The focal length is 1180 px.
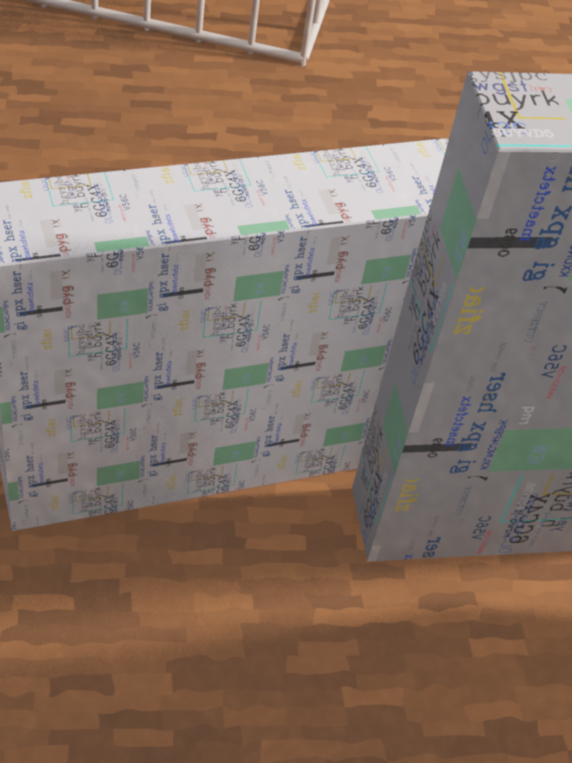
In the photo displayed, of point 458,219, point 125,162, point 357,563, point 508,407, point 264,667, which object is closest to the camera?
point 458,219

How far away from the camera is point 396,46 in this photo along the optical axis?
1022 millimetres

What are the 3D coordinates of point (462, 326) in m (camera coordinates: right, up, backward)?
(0.079, 0.024, -0.527)

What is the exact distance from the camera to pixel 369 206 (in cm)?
56.0

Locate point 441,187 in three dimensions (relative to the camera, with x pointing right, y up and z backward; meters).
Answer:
(0.069, 0.086, -0.522)

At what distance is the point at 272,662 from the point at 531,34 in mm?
675

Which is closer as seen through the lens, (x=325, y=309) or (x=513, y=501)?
(x=325, y=309)

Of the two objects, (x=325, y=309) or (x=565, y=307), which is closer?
(x=565, y=307)

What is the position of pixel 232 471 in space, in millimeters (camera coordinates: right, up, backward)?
(-31, -51, -675)

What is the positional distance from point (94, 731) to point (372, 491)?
0.195 m

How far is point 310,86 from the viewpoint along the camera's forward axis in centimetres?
96.7

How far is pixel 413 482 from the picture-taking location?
0.616 m

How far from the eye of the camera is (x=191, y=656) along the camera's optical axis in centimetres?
61.9

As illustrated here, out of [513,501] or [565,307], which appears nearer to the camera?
[565,307]

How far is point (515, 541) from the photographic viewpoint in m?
0.675

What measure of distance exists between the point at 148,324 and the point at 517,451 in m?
0.201

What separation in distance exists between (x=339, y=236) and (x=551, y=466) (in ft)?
0.574

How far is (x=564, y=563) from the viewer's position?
2.253 ft

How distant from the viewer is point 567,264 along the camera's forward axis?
1.656 feet

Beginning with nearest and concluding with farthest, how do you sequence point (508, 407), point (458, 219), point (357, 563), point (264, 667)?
point (458, 219) < point (508, 407) < point (264, 667) < point (357, 563)

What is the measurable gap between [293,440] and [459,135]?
232 millimetres

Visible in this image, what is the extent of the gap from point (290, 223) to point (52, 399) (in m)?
0.148

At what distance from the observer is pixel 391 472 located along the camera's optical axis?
0.615 metres
